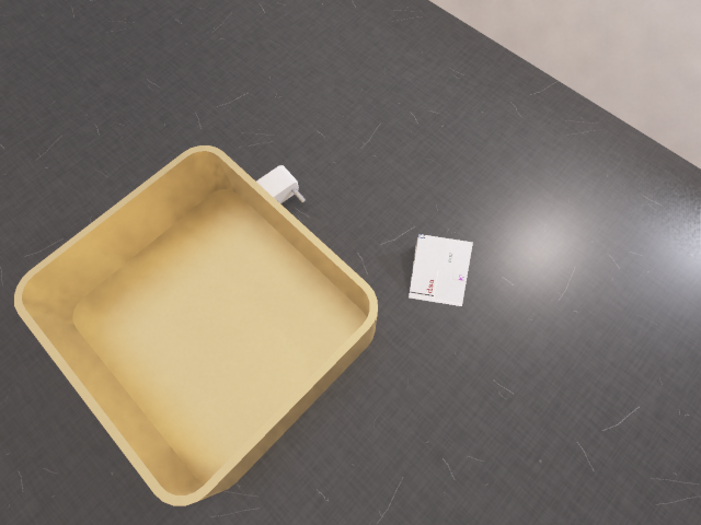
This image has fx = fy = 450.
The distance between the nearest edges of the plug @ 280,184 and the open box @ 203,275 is 6 millimeters.
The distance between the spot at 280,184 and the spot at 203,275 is 100 millimeters.
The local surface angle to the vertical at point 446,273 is 66 degrees.
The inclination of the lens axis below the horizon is 69 degrees.
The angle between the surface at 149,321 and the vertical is 90 degrees.
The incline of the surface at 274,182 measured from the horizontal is 0 degrees.
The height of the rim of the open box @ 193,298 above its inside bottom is 57 millimeters.
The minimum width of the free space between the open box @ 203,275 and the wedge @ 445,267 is 33 millimeters.
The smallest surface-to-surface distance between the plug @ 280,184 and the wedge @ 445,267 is 101 millimeters.
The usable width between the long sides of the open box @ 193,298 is 168 millimeters.
